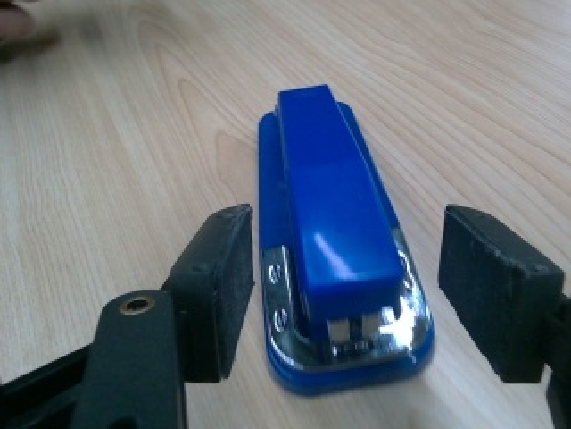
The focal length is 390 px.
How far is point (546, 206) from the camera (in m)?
0.166
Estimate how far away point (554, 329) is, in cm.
6.8
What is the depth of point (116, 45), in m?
0.269
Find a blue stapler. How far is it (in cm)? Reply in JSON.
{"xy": [347, 315], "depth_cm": 9.2}
